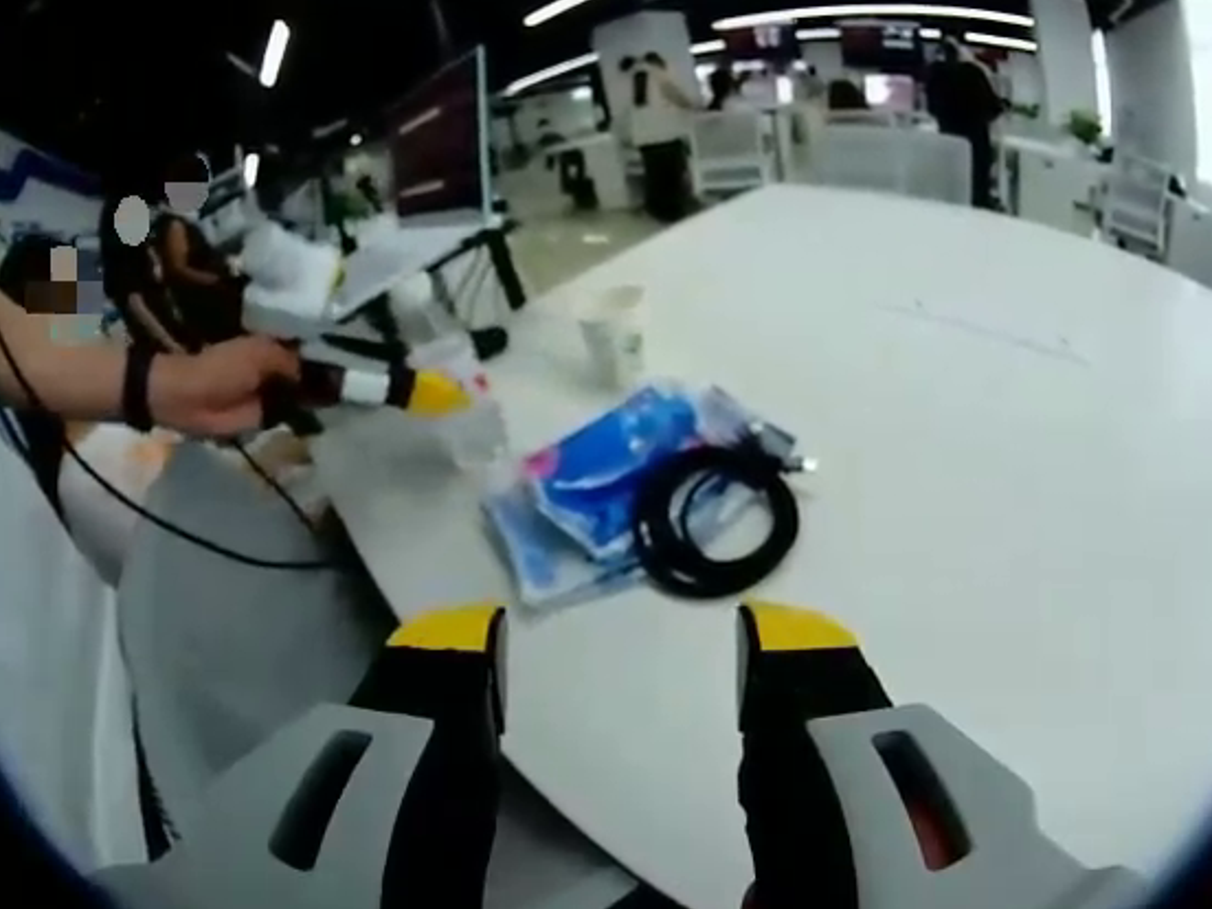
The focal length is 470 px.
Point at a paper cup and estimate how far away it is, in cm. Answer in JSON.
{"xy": [620, 319], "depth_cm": 39.8}
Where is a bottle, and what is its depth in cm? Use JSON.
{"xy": [435, 337], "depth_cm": 33.2}
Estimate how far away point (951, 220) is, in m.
0.675
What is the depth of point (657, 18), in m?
3.084
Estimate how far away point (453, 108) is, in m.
0.526
